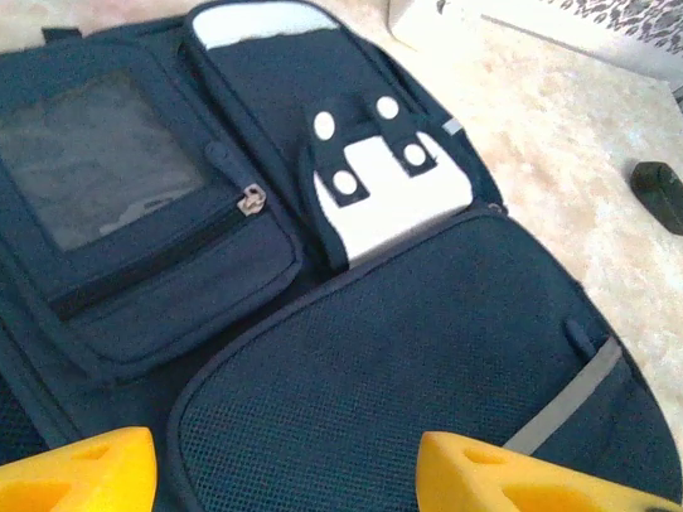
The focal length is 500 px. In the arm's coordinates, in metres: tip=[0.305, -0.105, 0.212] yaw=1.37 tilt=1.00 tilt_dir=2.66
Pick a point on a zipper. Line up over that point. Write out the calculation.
Zipper: pixel (110, 285)
Where the gripper would land: (173, 489)
Offset right in the picture ≈ -0.033 m
Offset up in the picture ≈ 0.076 m
Picture right, in the arm's axes = (cos(yaw), sin(yaw)) = (cos(1.37), sin(1.37)) = (0.199, 0.980)
Picture up, in the arm's axes = (-sin(yaw), cos(yaw)) = (-0.980, 0.199)
Move = offset right × picture right + offset up × picture up = -0.033 × (0.199, 0.980) + 0.076 × (-0.980, 0.199) = (-0.081, -0.017) m
Goal = tip + move = (0.305, -0.105) + (-0.081, -0.017) = (0.224, -0.122) m
Length of the move = √((-0.081)² + (-0.017)²) = 0.083 m
Lined up already (within 0.02 m)? 0.083 ≥ 0.02, so no
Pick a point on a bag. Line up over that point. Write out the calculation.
Bag: pixel (217, 232)
Where the gripper would land: (173, 489)
Offset right in the picture ≈ 0.009 m
Offset up in the picture ≈ 0.109 m
Picture right, in the arm's axes = (cos(yaw), sin(yaw)) = (cos(1.37), sin(1.37)) = (0.199, 0.980)
Picture up, in the arm's axes = (-sin(yaw), cos(yaw)) = (-0.980, 0.199)
Move = offset right × picture right + offset up × picture up = 0.009 × (0.199, 0.980) + 0.109 × (-0.980, 0.199) = (-0.105, 0.031) m
Goal = tip + move = (0.305, -0.105) + (-0.105, 0.031) = (0.200, -0.074) m
Length of the move = √((-0.105)² + 0.031²) = 0.109 m
Lined up already (within 0.02 m)? 0.109 ≥ 0.02, so no
